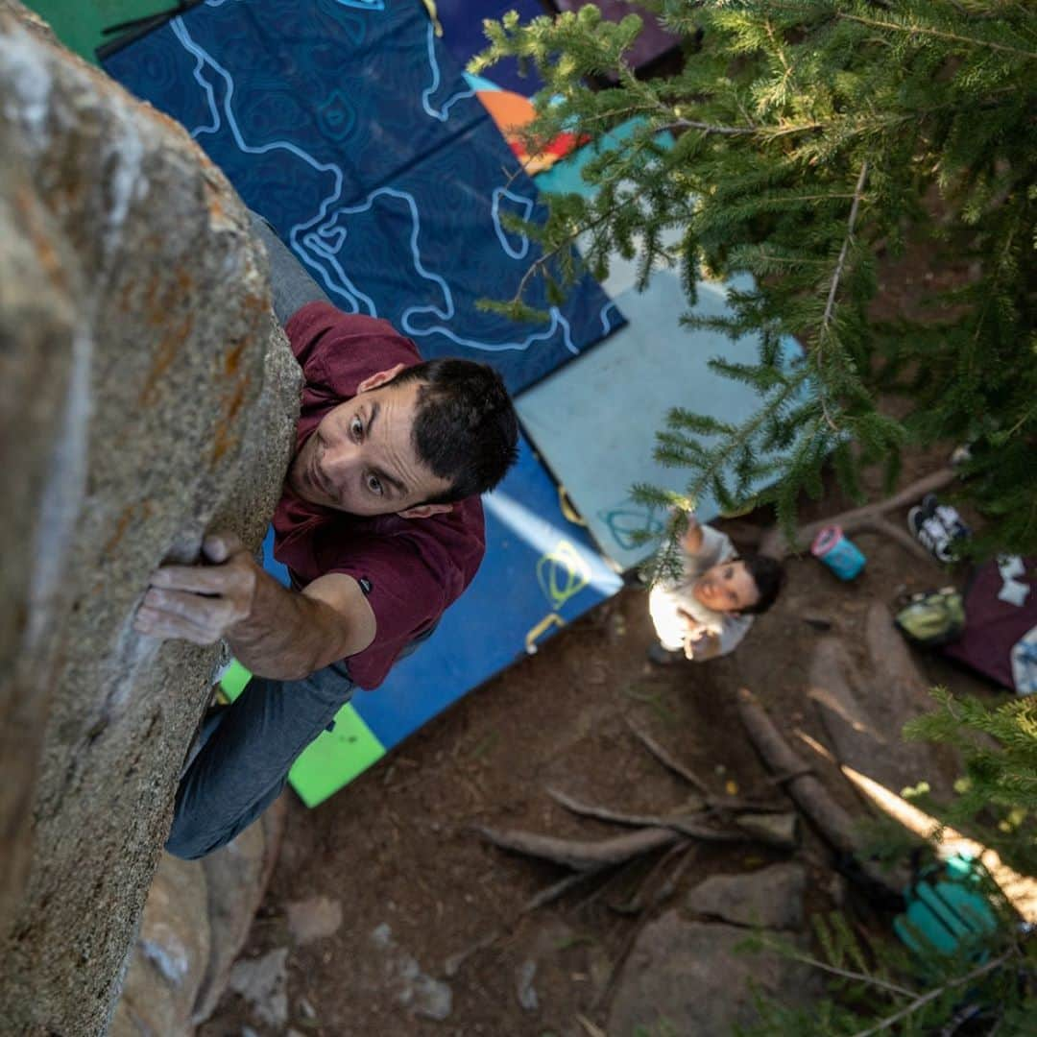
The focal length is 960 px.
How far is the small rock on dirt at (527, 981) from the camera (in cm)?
468.0
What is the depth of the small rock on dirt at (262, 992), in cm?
446.9
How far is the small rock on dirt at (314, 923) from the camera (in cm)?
469.9
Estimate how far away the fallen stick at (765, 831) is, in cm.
503.1
